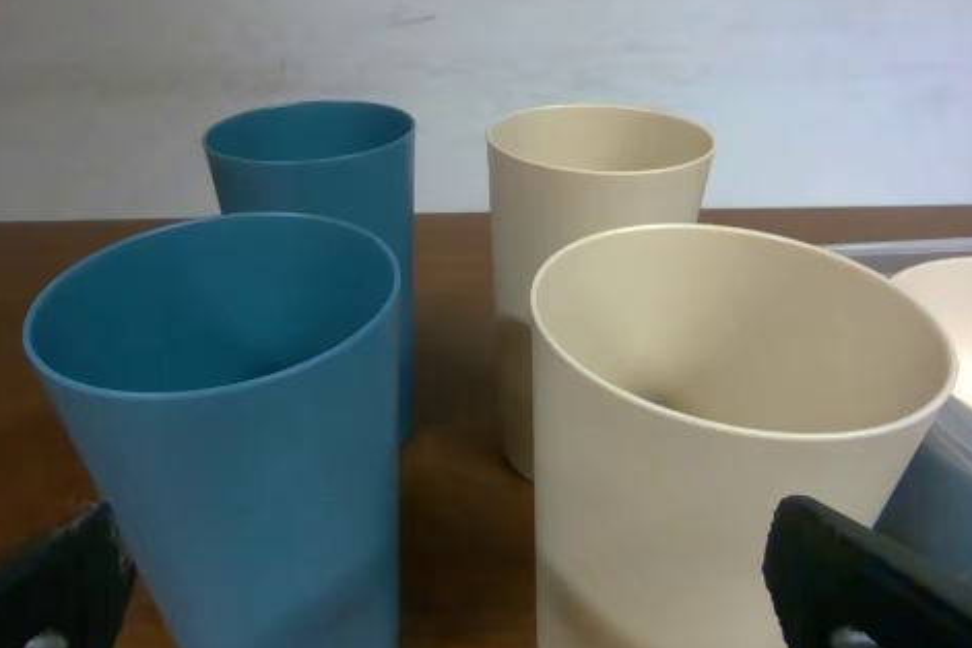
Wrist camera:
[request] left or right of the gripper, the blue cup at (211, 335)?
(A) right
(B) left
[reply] B
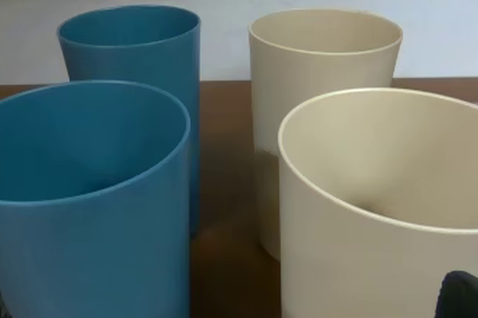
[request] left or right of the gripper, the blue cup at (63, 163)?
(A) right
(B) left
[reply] B
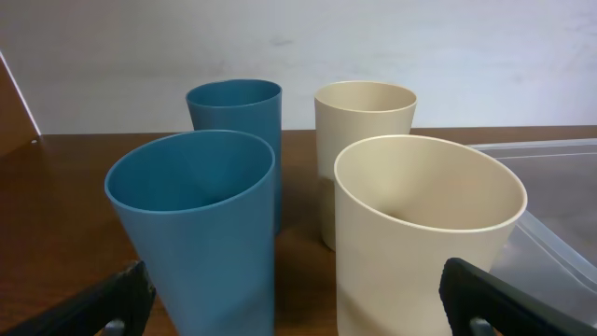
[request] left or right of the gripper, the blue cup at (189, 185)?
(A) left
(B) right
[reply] A
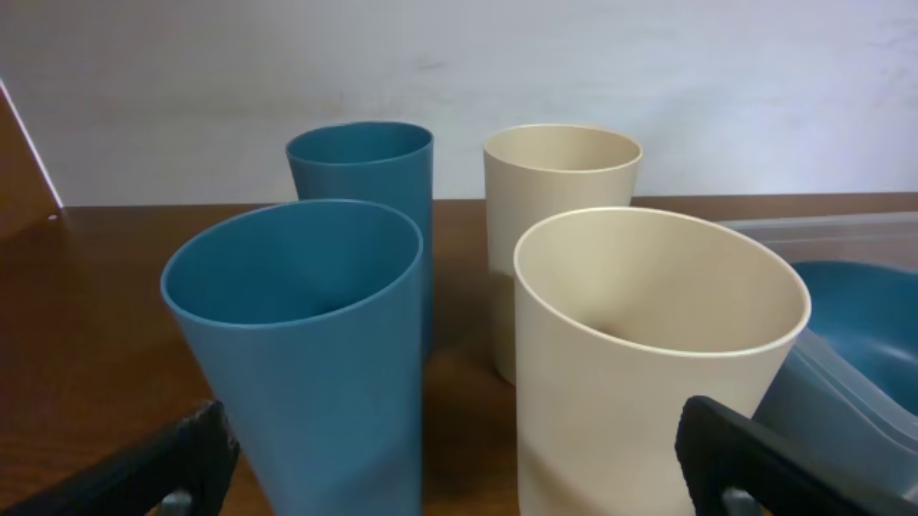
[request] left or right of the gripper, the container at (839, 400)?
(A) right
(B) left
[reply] A
